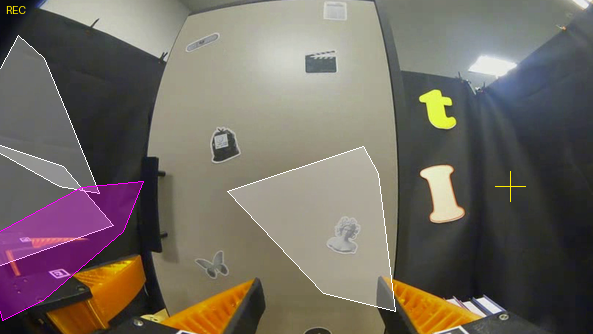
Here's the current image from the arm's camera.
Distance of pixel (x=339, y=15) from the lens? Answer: 31.9 centimeters
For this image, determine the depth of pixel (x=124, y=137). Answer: 70.8 centimeters
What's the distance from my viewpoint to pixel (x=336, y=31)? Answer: 31.4 centimeters
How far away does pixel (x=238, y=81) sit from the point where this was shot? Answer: 31.9 centimeters
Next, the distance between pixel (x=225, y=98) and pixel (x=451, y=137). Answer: 109.6 centimeters
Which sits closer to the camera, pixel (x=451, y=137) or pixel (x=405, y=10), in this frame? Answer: pixel (x=451, y=137)
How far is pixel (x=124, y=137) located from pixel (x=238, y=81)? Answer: 68.7 centimeters
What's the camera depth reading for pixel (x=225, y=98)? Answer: 31.8 centimeters
